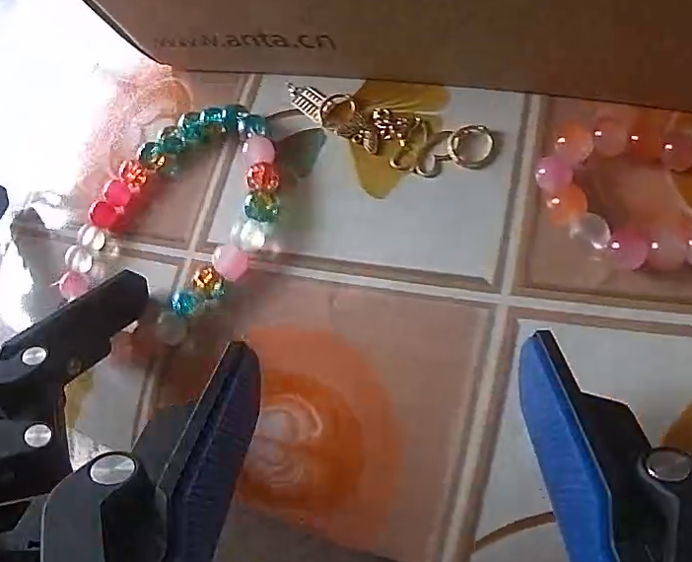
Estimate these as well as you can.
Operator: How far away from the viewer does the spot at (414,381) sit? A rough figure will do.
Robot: 15 cm.
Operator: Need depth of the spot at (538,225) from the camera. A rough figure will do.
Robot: 15 cm.
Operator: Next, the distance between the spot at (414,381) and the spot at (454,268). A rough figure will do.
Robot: 3 cm.
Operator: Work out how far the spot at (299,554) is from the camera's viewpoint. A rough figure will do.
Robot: 19 cm.
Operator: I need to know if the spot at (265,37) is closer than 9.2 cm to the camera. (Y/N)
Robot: N.
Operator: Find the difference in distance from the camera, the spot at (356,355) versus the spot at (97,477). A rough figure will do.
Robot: 8 cm.
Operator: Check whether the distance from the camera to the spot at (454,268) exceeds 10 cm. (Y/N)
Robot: Y.
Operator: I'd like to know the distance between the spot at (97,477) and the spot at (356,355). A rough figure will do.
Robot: 9 cm.
